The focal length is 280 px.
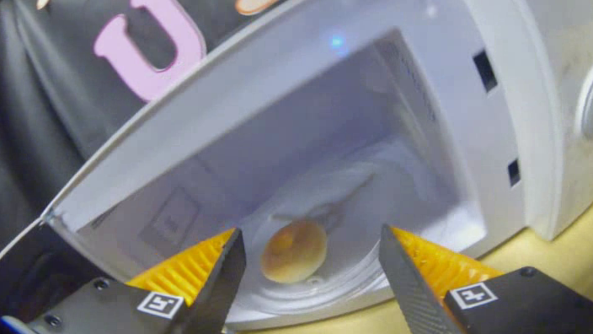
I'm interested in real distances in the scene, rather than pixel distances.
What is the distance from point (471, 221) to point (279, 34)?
0.200m

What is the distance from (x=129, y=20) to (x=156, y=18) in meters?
0.079

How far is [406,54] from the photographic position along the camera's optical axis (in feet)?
0.362

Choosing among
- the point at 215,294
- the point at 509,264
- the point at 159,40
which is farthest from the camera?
the point at 159,40

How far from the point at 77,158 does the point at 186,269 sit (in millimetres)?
680

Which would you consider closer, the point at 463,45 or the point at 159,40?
the point at 463,45

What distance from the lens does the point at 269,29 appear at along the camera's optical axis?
0.099 m

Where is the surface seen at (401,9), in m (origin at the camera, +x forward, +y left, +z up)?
(0.089, -0.045, 0.073)

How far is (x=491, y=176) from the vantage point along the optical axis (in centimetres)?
13.4

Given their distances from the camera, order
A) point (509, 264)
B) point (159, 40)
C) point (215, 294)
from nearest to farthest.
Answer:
point (215, 294), point (509, 264), point (159, 40)

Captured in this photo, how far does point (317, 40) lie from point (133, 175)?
0.438 feet

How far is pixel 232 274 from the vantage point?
0.121 meters

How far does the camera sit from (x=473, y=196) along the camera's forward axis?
0.148 meters

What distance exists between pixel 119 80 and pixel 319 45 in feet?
2.065

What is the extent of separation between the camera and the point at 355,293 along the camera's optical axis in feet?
0.640

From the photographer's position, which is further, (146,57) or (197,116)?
(146,57)

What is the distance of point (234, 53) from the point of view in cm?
10.6

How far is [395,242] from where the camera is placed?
0.403 ft

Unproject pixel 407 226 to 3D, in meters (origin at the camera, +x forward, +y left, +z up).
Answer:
(0.220, -0.095, -0.063)

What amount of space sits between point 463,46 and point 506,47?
21mm

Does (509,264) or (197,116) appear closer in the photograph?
(197,116)

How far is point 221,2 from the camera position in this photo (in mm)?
435

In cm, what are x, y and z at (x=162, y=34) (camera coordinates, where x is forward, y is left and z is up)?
(47.1, 30.0, 31.1)
